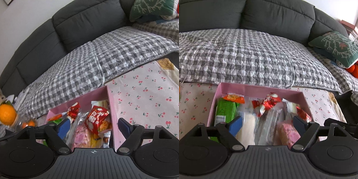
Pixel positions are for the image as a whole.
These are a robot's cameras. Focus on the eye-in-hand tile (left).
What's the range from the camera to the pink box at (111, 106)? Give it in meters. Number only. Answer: 0.241
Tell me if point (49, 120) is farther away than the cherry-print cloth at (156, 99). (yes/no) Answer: Yes
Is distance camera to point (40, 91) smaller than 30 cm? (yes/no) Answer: No
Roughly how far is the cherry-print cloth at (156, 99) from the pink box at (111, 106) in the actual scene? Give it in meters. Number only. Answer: 0.118
